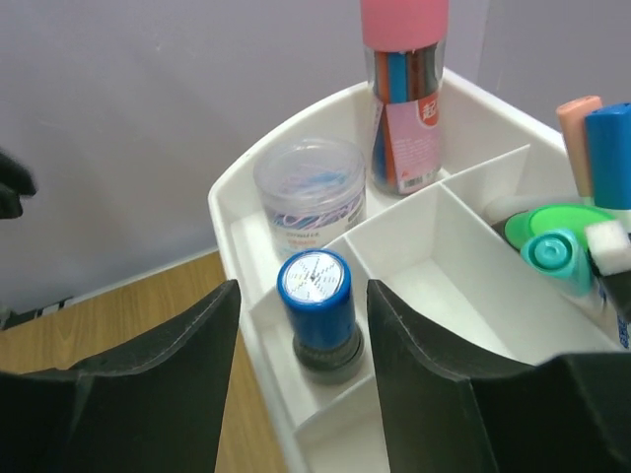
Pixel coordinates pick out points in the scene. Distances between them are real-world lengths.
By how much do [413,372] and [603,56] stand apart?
46.4 cm

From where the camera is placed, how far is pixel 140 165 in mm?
472

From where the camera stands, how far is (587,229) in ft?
0.349

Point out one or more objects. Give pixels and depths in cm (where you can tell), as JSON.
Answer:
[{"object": "green-capped marker", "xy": [551, 225]}, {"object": "blue-capped tube", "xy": [316, 312], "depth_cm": 13.4}, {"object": "pink-capped clear bottle", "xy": [405, 95]}]

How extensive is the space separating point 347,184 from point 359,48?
1.151 ft

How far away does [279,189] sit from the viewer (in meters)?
0.207

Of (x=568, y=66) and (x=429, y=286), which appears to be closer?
(x=429, y=286)

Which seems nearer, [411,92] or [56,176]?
[411,92]

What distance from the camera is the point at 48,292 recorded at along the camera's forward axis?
54.5 cm

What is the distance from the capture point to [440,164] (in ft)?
0.800

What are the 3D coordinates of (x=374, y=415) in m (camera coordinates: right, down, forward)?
(0.024, 0.074, 0.162)

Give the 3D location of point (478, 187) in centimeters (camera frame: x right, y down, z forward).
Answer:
(8.2, -2.6, 19.6)

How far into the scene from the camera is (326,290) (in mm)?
137

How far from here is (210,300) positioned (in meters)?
0.121

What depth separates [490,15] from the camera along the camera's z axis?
0.503m

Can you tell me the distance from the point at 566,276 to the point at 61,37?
0.453m

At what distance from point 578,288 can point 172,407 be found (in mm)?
108

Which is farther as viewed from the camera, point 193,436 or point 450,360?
point 193,436
